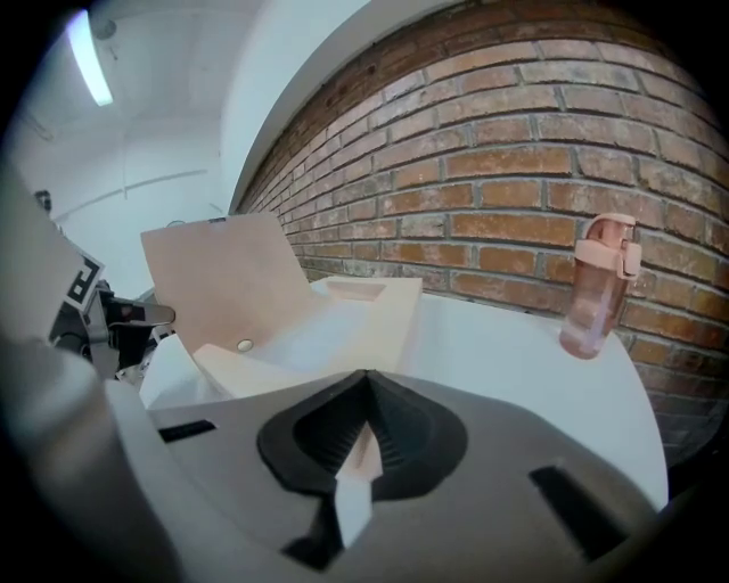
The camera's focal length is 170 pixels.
[request] The point at (490,286) and the point at (450,251): distance in centimetres? A rough figure will do. Number only.
[reply] 11
[request] The point at (350,207) and the point at (371,162): distance in centimetres? A rough figure will do. Number only.
[reply] 15
[request] The point at (480,235) and the point at (260,178): distance in centimetres? A rough figure will do. Number only.
[reply] 140
[request] Check whether the distance from the camera to the point at (371,252) is below 30 centimetres. Yes or no?
[reply] no
